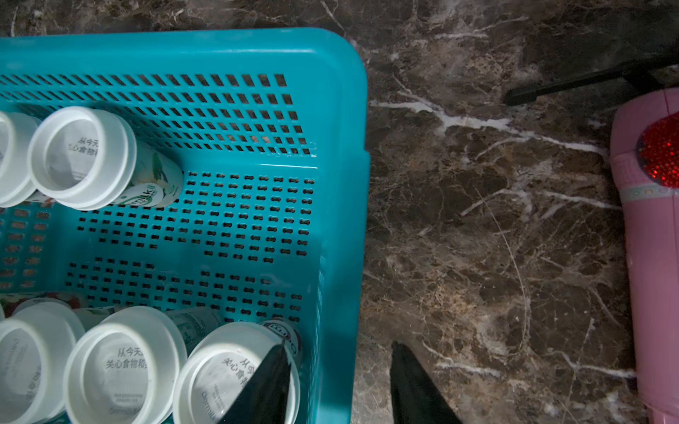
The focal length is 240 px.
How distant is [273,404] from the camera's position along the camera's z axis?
75 mm

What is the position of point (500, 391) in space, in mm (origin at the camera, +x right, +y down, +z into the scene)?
(129, 127, 186)

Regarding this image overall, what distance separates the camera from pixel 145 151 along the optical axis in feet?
0.65

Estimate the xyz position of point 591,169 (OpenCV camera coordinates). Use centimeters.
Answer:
(21.2, -3.7, 19.7)

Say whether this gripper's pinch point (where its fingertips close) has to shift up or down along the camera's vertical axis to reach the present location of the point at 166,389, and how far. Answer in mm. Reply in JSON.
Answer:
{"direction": "down", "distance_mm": 45}

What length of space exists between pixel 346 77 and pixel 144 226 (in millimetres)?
250

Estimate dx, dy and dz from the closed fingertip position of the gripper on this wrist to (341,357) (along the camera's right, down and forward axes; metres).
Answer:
(0.002, 0.008, 0.012)

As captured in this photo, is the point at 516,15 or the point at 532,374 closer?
the point at 532,374

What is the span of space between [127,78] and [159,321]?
152 millimetres

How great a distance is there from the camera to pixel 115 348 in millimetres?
155

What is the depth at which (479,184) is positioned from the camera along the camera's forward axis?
20.8 cm

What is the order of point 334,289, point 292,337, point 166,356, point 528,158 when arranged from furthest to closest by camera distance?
point 528,158
point 292,337
point 166,356
point 334,289

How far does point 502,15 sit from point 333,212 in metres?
0.26

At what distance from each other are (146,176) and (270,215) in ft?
0.34

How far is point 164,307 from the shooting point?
0.23 metres

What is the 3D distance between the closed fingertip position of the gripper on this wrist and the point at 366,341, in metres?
0.12

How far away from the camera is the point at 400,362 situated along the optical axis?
0.08 m

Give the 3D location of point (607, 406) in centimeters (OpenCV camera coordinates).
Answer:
(20.1, 13.0, 17.6)

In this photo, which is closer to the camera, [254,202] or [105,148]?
[105,148]

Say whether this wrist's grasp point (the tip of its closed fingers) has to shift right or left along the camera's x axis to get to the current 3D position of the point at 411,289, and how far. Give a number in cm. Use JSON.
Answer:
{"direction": "right", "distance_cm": 6.4}

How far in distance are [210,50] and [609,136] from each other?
0.31 meters

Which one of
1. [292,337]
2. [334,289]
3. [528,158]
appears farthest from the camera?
[528,158]

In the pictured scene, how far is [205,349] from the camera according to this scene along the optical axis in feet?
0.45

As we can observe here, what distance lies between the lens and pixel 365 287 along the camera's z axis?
21.0cm

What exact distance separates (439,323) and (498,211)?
102 millimetres

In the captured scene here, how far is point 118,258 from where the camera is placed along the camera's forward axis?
243 mm

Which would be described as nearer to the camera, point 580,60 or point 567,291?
point 567,291
